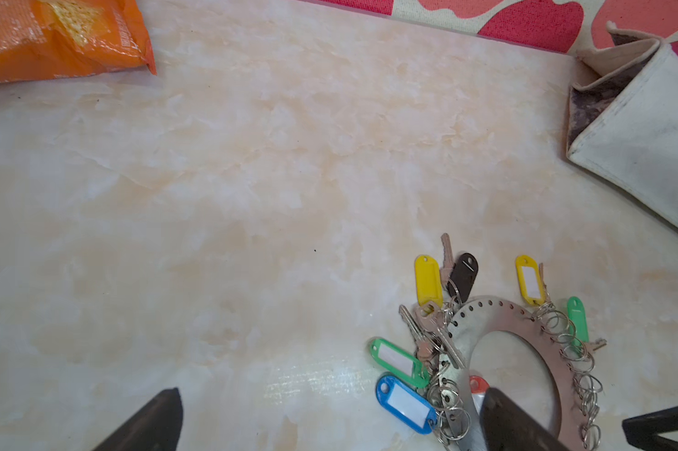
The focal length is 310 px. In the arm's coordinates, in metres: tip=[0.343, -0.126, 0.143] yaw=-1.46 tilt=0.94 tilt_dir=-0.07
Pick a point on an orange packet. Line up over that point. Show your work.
Orange packet: at (49, 25)
Spot straight below the gripper: (282, 395)
Offset right in the image: about -0.187 m
Offset up in the image: about 0.228 m
Image right, in the arm's axes = (cos(yaw), sin(yaw)) = (cos(-1.46), sin(-1.46)) = (0.111, -0.994)
Image up, in the arm's axes = (-sin(yaw), cos(yaw)) = (0.994, 0.111)
Move = offset right * image right + offset up * image up = -0.187 * (0.111, -0.994) + 0.228 * (0.994, 0.111) = (0.206, 0.211) m
New position = tip + move = (0.343, -0.126) + (0.206, 0.211) = (0.549, 0.085) m
Distance to move = sqrt(0.206^2 + 0.211^2) = 0.295 m
Already lined up (within 0.02 m)? 0.295 >= 0.02, so no
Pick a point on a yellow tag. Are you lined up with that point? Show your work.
Yellow tag: at (429, 287)
Spot straight below the gripper: (282, 395)
Offset right in the image: about 0.124 m
Offset up in the image: about 0.077 m
Image right, in the arm's axes = (cos(yaw), sin(yaw)) = (cos(-1.46), sin(-1.46)) = (0.111, -0.994)
Image up, in the arm's axes = (-sin(yaw), cos(yaw)) = (0.994, 0.111)
Move = offset right * image right + offset up * image up = 0.124 * (0.111, -0.994) + 0.077 * (0.994, 0.111) = (0.090, -0.115) m
New position = tip + move = (0.343, -0.126) + (0.090, -0.115) = (0.433, -0.241) m
Distance to move = sqrt(0.090^2 + (-0.115)^2) = 0.146 m
Lined up (within 0.02 m)? 0.146 >= 0.02, so no
